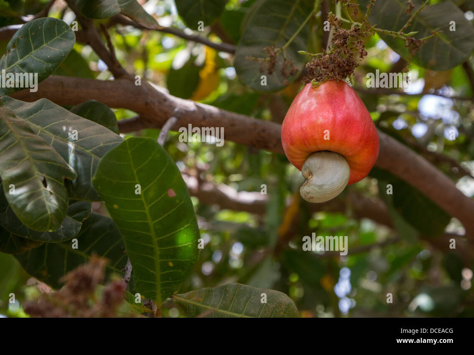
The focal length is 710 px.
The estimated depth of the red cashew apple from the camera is forty-eight centimetres.
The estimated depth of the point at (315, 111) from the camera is forty-nine centimetres.
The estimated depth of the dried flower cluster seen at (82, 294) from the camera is thirty-eight centimetres.
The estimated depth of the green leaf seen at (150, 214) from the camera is forty-seven centimetres.
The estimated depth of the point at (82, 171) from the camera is forty-seven centimetres.
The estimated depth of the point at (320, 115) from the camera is forty-eight centimetres.
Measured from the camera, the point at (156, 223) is forty-seven centimetres away.
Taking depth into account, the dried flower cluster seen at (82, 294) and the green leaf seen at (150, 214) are ten centimetres apart.
